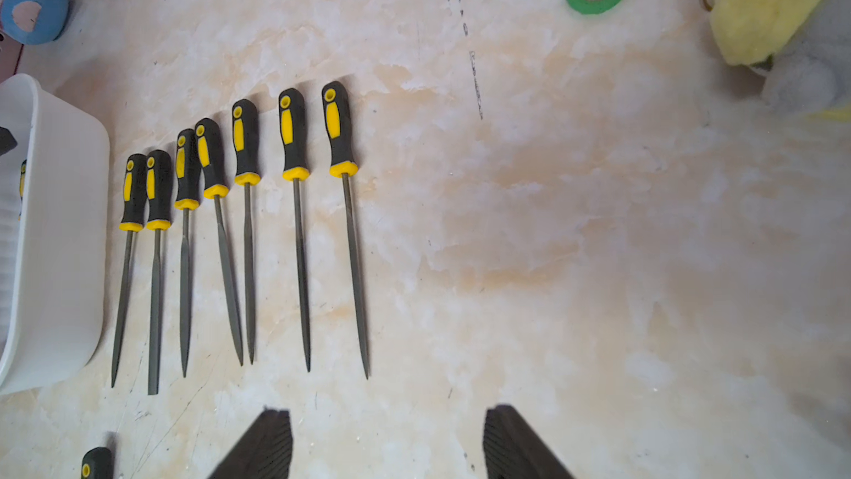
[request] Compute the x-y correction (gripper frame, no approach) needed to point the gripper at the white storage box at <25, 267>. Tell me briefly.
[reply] The gripper should go 24.9 cm left and 5.0 cm down.
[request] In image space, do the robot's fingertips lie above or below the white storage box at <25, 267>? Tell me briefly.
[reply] The robot's fingertips appear below the white storage box at <25, 267> in the image.
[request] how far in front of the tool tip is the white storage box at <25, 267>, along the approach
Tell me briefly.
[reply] Roughly 15.2 cm ahead of the tips.
